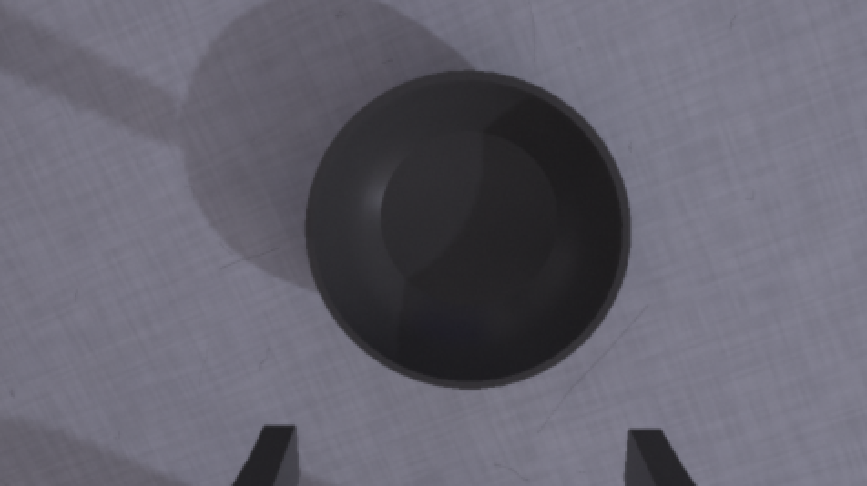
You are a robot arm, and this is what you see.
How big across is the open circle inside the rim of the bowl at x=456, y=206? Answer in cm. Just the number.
8.9

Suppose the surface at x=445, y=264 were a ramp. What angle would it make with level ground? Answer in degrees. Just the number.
0

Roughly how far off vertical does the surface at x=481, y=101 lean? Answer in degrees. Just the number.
38

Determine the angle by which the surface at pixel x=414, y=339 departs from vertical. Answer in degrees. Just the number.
34

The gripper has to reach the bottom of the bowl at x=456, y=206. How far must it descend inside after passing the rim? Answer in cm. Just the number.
2.5

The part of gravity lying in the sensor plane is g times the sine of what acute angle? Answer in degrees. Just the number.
14

